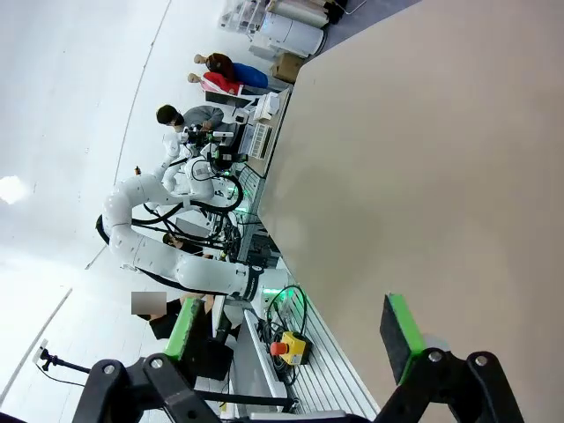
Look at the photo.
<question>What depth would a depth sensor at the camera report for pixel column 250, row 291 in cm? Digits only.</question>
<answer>108.3</answer>
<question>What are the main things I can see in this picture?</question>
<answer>Robot arm, gripper, table, people, emergency stop button, cables</answer>
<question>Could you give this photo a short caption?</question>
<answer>A sideways view from a robot's gripper shows a bare surface, a white robot arm and people in the background.</answer>
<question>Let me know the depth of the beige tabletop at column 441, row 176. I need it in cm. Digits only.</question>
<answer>35.1</answer>
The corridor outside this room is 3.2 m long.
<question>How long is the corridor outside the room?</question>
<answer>3.2 m</answer>
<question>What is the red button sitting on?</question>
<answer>The red button is on a yellow box.</answer>
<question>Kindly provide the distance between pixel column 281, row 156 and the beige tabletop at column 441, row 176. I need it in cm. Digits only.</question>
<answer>77.2</answer>
